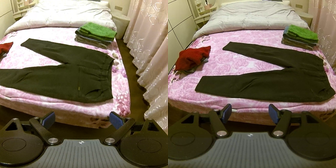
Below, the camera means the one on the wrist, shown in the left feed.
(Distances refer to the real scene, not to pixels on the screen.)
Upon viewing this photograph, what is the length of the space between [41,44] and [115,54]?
0.637 metres

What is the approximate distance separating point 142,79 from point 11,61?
1.441 metres

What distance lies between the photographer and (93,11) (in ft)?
3.671

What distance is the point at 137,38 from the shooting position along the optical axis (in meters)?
1.310

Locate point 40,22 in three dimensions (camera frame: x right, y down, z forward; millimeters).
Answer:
(-525, -768, 934)

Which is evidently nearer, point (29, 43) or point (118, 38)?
point (29, 43)

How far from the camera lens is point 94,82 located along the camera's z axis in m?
0.510

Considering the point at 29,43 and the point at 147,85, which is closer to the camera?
the point at 29,43

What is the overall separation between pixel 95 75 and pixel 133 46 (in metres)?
1.390

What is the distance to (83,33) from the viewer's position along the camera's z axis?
2.366 feet

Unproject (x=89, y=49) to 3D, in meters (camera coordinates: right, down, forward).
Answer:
(0.045, -0.259, 0.698)

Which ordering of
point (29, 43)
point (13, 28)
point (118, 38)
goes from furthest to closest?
point (118, 38), point (13, 28), point (29, 43)

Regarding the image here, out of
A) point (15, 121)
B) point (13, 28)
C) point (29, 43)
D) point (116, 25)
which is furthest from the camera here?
point (116, 25)

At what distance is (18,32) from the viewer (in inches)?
36.63

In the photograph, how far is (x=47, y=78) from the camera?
0.514 m

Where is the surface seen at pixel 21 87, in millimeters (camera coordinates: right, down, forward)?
(-351, 16, 466)

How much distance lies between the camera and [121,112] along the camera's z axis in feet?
1.462

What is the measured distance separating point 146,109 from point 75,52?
108.8cm

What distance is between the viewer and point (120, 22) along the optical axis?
1528mm

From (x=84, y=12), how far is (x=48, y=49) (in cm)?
89.0

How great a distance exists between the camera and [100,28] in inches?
29.10

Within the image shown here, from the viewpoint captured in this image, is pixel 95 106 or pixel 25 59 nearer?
pixel 95 106

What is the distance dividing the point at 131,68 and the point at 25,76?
4.764 feet
